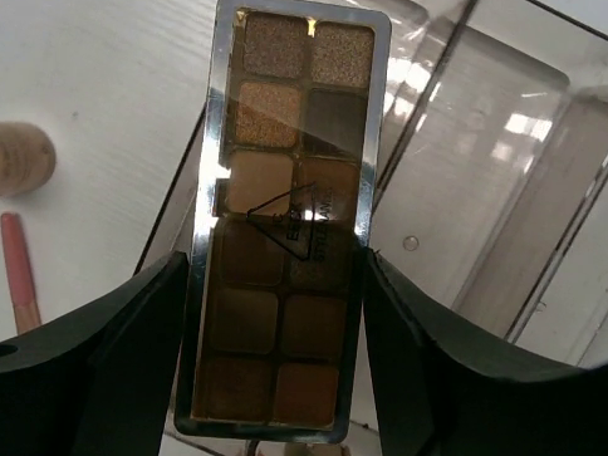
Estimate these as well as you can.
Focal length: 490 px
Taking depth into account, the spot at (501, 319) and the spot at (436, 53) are 15 cm apart.
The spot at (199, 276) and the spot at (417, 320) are 7 cm apart.
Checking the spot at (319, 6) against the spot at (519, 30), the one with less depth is the spot at (319, 6).
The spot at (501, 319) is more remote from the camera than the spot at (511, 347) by 19 cm.
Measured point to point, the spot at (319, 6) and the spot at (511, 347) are 11 cm apart.
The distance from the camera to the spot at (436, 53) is 25 cm.
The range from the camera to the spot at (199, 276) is 14 cm.
